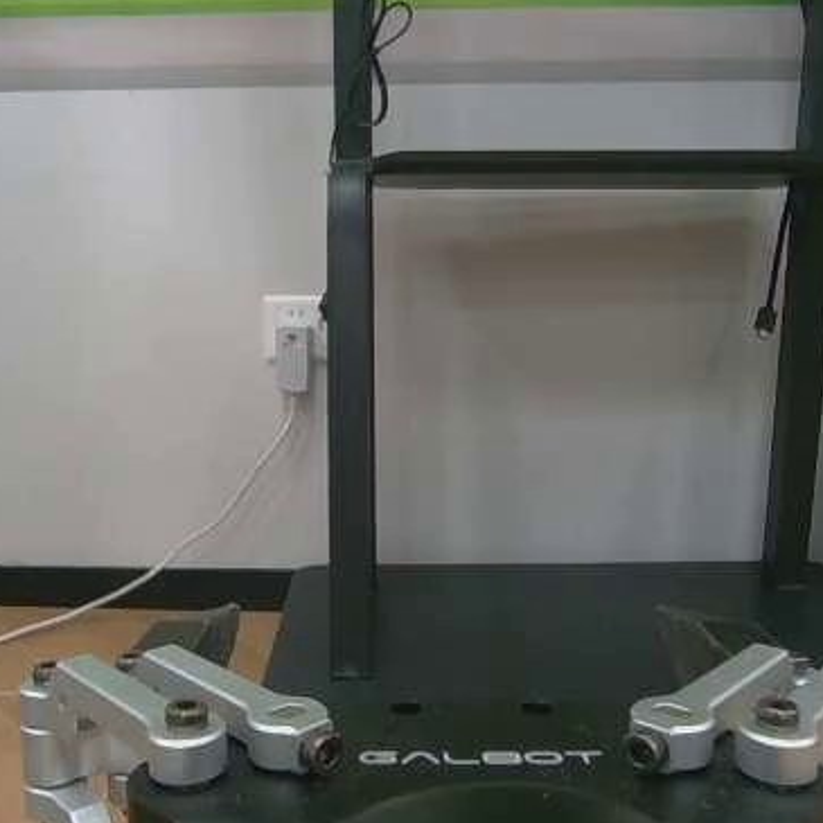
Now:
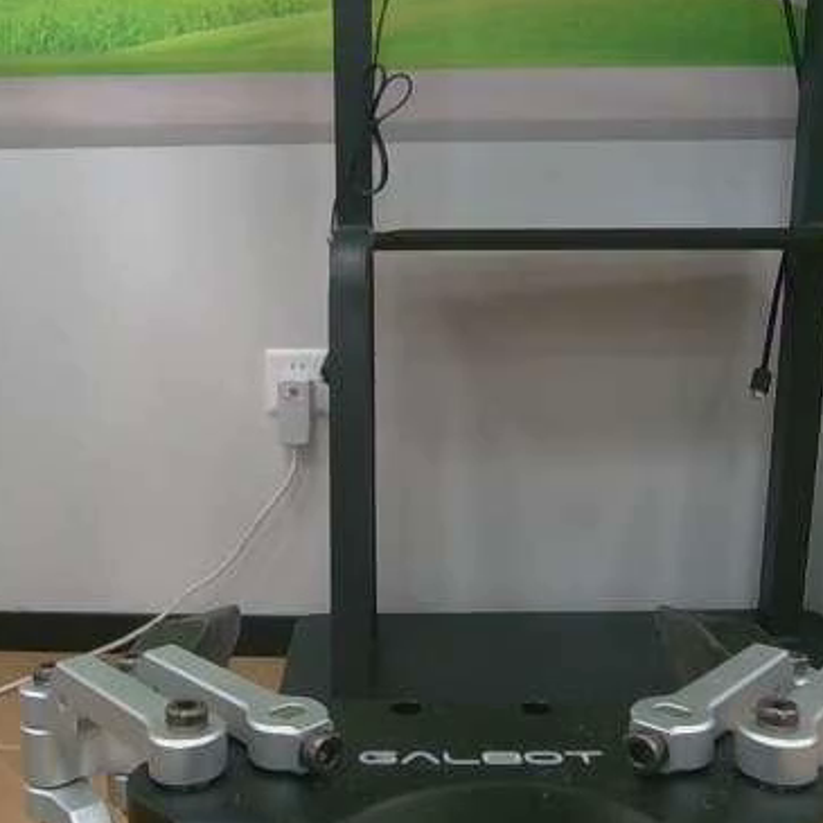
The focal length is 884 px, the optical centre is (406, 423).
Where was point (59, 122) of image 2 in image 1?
[55, 64]
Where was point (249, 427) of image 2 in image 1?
[247, 376]
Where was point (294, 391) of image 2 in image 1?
[293, 337]
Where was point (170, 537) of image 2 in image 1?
[167, 489]
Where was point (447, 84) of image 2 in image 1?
[447, 24]
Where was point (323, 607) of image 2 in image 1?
[321, 560]
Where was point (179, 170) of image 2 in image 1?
[176, 112]
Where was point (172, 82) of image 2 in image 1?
[169, 22]
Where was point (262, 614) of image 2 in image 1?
[259, 567]
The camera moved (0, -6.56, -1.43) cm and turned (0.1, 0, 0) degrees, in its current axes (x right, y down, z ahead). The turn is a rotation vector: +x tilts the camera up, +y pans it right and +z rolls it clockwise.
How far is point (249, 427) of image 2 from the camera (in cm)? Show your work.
Match in image 1: (247, 376)
Lens distortion: small
With the camera's turn undone = (247, 376) rotated by (-0.1, 0, 0) degrees = (247, 378)
Parallax in y = 378 - 427 = -49 px
Pixels from centre = 378 - 423 = -45 px
Depth = (focal length * move down - pixels from centre * move ahead) / parallax = (884 * (-6.56) - (-45) * (-1.43)) / (-49) = (-5799.04 - 64.35) / (-49) = -5863.39 / (-49) = 119.7 cm
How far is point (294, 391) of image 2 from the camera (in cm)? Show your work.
Match in image 1: (293, 337)
Lens distortion: small
With the camera's turn undone = (293, 337) rotated by (-0.1, 0, 0) degrees = (293, 339)
Parallax in y = 339 - 391 = -52 px
Pixels from centre = 339 - 423 = -84 px
Depth = (focal length * move down - pixels from centre * move ahead) / parallax = (884 * (-6.56) - (-84) * (-1.43)) / (-52) = (-5799.04 - 120.12) / (-52) = -5919.16 / (-52) = 113.8 cm
